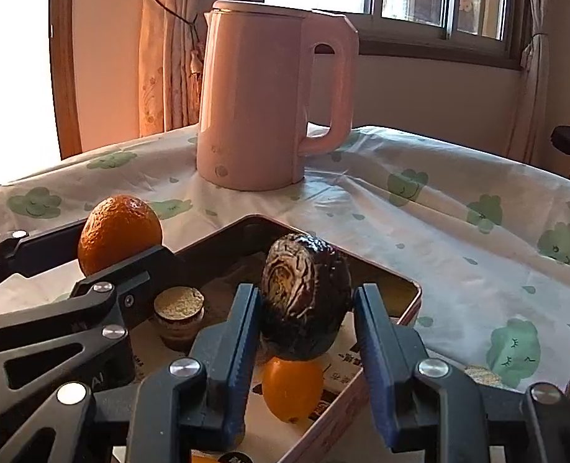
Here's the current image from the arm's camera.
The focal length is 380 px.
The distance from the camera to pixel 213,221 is 37.4 centimetres.
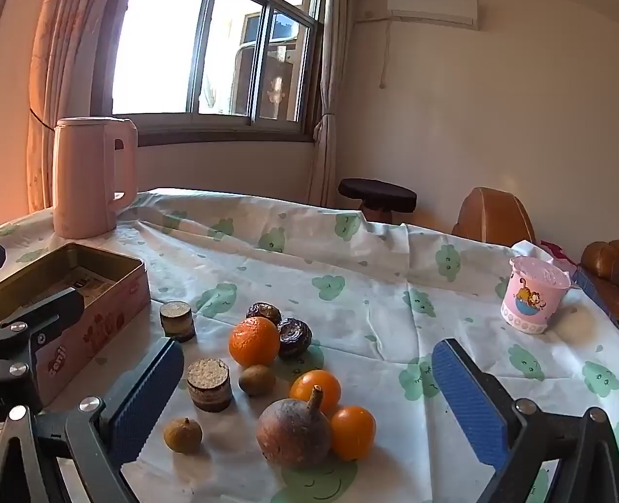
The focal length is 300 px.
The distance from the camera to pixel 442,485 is 14.8 centimetres.
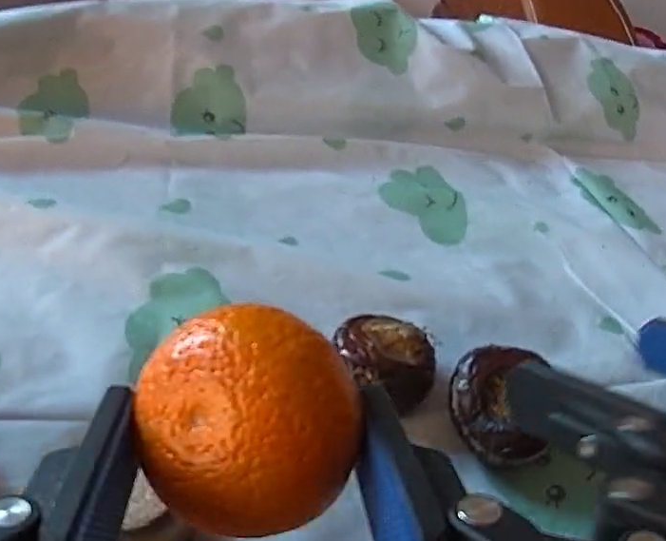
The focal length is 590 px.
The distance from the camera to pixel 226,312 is 10.9 centimetres.
